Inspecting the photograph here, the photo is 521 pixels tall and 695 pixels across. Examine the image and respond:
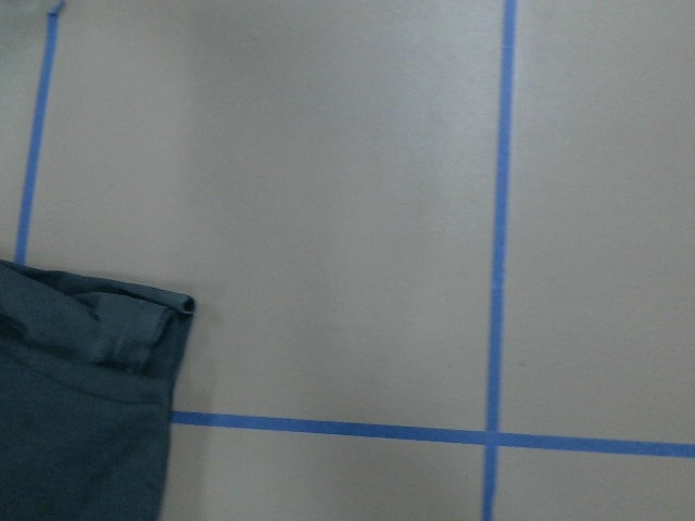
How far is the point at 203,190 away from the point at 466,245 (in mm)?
220

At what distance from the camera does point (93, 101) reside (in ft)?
1.43

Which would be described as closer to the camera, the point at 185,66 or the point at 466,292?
the point at 466,292

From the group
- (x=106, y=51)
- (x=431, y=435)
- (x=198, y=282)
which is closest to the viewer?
(x=431, y=435)

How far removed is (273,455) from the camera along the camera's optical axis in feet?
1.27

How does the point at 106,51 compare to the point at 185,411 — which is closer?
the point at 185,411

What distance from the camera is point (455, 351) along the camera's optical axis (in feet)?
1.27

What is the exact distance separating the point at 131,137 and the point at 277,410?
0.26 m

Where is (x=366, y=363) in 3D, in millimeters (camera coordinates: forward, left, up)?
(392, -14, -81)

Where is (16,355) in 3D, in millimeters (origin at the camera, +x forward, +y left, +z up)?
(403, 267, -78)

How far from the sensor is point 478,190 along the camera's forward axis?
1.323 feet

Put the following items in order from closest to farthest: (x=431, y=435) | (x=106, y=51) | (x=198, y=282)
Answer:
(x=431, y=435) → (x=198, y=282) → (x=106, y=51)

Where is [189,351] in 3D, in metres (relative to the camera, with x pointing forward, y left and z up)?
(0.402, 0.128, -0.074)

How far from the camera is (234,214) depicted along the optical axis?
1.359 feet

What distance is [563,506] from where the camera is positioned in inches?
14.53

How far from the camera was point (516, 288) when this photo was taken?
0.39 metres

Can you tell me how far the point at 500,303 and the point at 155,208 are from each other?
290 millimetres

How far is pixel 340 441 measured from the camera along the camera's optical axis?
1.264 ft

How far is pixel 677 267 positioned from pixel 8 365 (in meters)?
0.53

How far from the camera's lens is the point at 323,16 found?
43.1 cm

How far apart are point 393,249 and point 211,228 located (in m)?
0.15

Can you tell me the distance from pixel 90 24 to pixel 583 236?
45.7 centimetres

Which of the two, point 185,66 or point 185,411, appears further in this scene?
point 185,66
